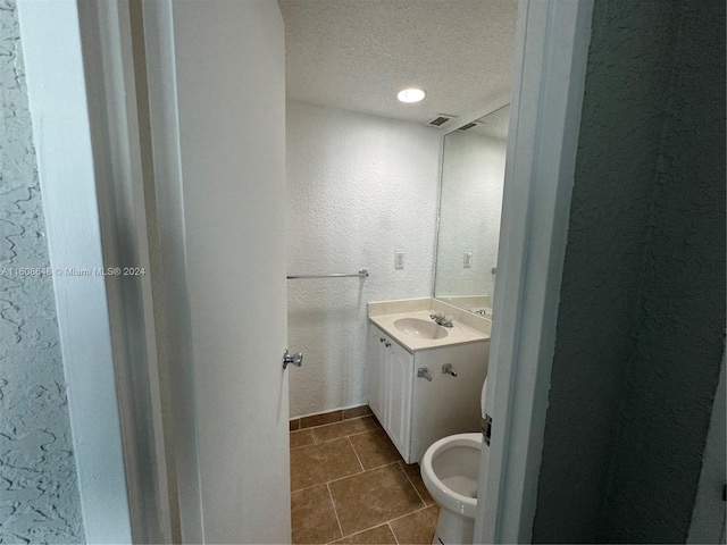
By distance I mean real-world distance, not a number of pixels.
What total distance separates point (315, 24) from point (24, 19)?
3.53 feet

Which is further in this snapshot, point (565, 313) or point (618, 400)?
point (618, 400)

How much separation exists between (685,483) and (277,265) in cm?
99

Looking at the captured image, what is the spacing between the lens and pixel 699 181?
17.6 inches

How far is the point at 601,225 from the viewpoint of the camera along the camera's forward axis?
0.48 metres

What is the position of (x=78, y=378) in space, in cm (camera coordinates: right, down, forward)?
(-30, 11, 28)

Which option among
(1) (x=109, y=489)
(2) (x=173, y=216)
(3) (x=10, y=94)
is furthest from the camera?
(2) (x=173, y=216)

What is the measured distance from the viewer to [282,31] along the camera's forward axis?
2.65 ft

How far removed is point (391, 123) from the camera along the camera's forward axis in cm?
184

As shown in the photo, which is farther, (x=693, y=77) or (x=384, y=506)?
(x=384, y=506)

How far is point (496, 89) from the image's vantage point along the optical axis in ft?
4.75

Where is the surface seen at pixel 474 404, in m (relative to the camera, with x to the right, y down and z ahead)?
(0.66, 0.79, 1.61)

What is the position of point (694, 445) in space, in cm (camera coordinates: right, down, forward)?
(55, 29, 45)

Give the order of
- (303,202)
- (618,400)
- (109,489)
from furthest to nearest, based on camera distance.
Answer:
(303,202), (618,400), (109,489)

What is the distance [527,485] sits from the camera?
498mm

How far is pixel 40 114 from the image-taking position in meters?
0.26

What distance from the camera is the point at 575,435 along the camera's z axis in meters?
0.53

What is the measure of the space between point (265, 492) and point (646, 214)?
1.12 meters

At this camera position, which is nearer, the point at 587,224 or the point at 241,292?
the point at 587,224

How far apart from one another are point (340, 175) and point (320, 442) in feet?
5.76

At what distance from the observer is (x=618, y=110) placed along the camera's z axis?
46cm

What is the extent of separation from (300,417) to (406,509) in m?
0.86

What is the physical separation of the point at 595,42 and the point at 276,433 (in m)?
1.15
